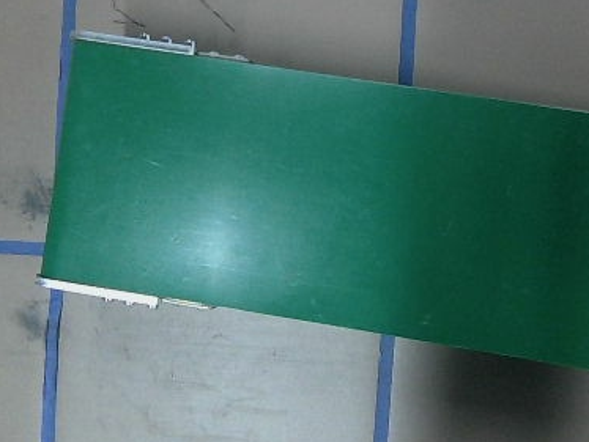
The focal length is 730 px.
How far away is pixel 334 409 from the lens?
51.6 cm

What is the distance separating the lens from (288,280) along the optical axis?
442 millimetres

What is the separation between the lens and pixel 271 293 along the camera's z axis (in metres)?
0.443

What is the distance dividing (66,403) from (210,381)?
10.8 cm

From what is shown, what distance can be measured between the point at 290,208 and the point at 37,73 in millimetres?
228

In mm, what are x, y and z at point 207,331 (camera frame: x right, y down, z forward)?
(-62, 79, 526)

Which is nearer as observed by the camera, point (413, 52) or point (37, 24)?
point (413, 52)

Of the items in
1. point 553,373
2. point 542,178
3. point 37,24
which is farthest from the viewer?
point 37,24

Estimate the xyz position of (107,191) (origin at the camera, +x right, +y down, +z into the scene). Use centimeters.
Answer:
(-11.4, -1.8, 45.4)

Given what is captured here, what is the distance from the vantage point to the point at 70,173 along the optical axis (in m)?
0.456

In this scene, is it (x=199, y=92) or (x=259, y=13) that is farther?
(x=259, y=13)

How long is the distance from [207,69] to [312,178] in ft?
0.303

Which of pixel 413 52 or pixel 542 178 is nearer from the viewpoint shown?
pixel 542 178

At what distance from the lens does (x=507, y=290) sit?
1.406 feet

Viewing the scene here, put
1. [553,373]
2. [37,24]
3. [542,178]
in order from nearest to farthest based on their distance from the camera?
[542,178], [553,373], [37,24]

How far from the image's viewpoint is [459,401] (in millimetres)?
504

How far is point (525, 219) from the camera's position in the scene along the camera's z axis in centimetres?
42.8

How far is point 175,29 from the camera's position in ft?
1.703

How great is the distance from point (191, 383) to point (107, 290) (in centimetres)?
11.2

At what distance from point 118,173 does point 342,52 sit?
0.174m

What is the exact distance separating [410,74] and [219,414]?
0.905 ft

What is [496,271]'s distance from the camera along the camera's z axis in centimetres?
42.9

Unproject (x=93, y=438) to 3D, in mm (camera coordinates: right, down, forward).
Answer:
(-146, 158, 541)
